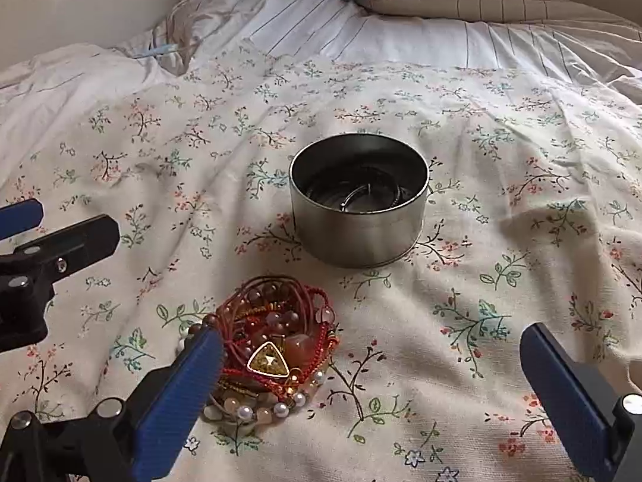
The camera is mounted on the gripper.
Input: Does the metal tin at [358, 188] stretch wider than 2 in?
Output: yes
Input: Check which of the metal tin at [358, 188] and the gold pendant is farther from the camera.
Output: the metal tin
Input: If you measured straight from the gold pendant at [266, 363] to the metal tin at [358, 188] with a ruler, what would you get?
Output: 6.5 in
